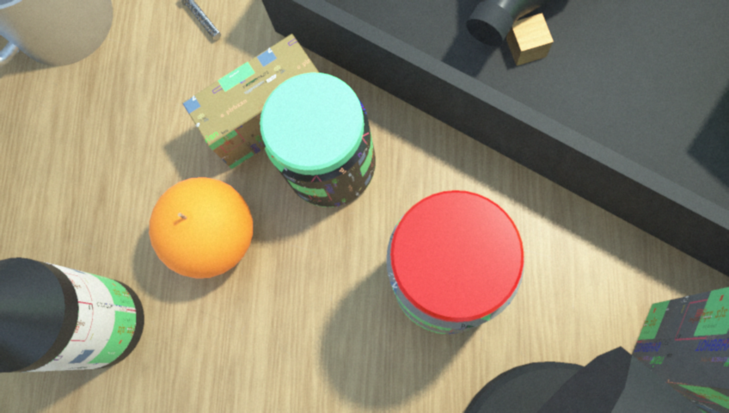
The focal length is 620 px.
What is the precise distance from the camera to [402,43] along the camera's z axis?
0.425m

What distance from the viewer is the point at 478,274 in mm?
337

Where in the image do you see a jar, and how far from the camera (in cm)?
[455,261], 34.0 cm

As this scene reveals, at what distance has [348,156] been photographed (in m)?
0.394

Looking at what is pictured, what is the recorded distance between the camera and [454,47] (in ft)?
1.639

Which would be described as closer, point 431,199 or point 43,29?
point 431,199

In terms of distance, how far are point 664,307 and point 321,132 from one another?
257 mm

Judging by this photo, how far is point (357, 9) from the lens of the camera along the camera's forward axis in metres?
0.515

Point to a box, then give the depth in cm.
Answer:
[244, 101], 44.3 cm

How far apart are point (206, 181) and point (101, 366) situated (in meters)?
0.158

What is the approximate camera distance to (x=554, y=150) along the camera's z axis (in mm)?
417

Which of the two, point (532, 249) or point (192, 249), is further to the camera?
point (532, 249)

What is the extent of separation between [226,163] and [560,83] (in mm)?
268

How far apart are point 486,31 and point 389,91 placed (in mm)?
89

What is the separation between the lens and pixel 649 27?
1.607 ft

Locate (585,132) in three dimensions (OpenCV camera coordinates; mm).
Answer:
(170, -57, 474)

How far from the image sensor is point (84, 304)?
1.273 feet

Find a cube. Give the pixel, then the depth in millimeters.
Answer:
(529, 40), 469 millimeters

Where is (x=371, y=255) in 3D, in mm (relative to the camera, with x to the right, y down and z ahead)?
(6, 37, 469)

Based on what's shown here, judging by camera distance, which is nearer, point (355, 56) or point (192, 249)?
point (192, 249)
